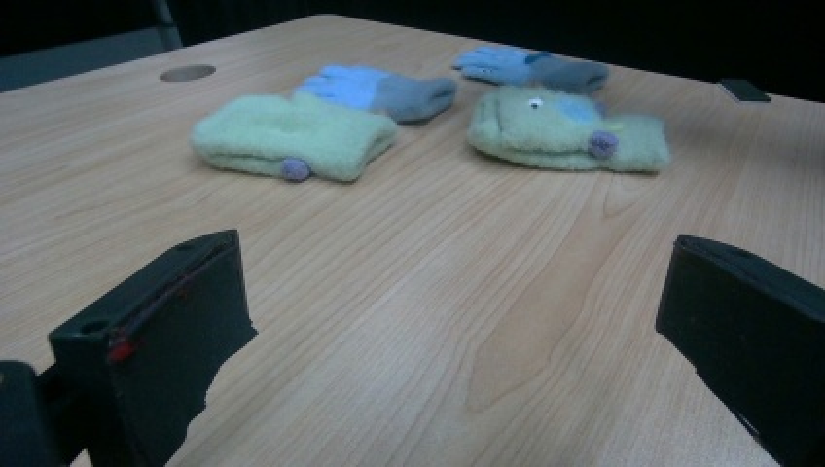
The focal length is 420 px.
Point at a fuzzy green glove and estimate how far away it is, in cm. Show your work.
Pixel: (539, 127)
Edge pixels: (474, 116), (668, 150)
Size in the image = √((668 - 474)² + (150 - 116)²) = 197 px
True size ≈ 11.2 cm
Depth = focal length · true size / size in the image = 420 · 11.2 / 197 = 23.9 cm
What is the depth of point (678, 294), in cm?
8.3
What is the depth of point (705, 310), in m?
0.08
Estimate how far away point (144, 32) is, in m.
1.47
